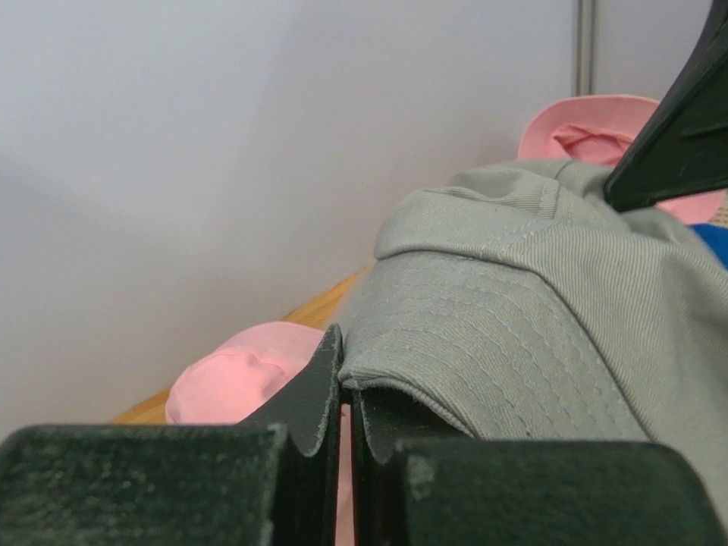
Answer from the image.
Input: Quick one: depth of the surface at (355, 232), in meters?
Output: 0.809 m
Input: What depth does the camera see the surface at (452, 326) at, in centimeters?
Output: 12.0 cm
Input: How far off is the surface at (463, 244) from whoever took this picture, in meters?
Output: 0.144 m
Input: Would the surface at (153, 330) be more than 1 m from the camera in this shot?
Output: No
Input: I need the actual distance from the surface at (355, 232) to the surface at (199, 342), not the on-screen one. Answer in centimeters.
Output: 30.0 cm
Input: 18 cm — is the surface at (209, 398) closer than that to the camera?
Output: No
